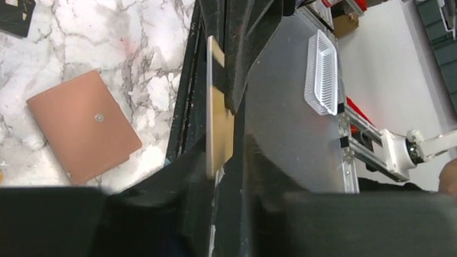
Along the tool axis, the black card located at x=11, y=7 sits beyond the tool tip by 217mm.
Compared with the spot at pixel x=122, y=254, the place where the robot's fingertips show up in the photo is higher.
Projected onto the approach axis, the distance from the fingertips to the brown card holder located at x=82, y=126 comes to 106mm.
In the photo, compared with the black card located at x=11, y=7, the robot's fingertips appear lower.
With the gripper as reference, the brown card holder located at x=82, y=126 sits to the left.
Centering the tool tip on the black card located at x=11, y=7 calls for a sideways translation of 253mm to the left.
